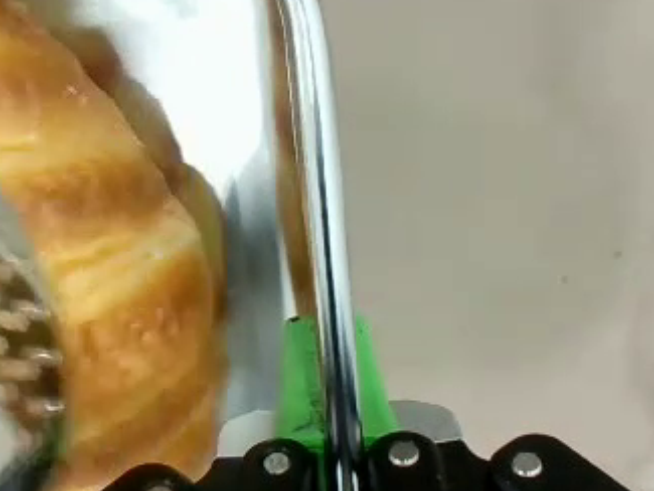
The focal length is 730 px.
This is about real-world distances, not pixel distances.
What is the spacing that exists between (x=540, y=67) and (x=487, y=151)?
4.1 centimetres

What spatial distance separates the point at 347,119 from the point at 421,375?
0.420ft

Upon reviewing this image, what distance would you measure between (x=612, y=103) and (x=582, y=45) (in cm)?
2.8

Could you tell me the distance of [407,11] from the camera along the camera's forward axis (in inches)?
10.64

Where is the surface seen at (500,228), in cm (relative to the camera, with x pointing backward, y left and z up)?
(-30.6, -7.4, 0.7)

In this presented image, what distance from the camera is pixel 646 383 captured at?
334mm

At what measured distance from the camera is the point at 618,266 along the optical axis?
1.011 feet

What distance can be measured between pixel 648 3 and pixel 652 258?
11.4cm

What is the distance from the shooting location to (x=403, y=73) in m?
0.281

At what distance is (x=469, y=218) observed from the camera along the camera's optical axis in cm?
30.5

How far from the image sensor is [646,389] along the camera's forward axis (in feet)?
1.099

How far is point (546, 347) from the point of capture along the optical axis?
12.94 inches

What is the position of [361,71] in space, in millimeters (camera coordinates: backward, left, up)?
(-282, -13, 69)

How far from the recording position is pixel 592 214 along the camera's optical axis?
29.8cm

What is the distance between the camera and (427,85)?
0.282 m

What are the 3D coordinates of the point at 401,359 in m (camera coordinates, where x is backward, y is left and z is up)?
(-0.338, -0.034, -0.053)

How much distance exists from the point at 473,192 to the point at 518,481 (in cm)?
21.1

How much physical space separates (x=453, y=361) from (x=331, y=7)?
6.69 inches
